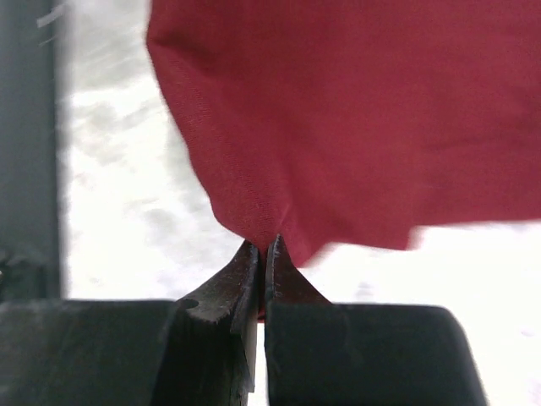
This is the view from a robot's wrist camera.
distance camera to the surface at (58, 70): 23.9 centimetres.
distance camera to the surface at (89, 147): 25.5 centimetres.
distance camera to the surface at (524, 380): 32.4 centimetres.
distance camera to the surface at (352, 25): 22.3 centimetres.
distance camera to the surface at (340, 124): 24.5 centimetres.
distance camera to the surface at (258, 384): 6.9 centimetres.
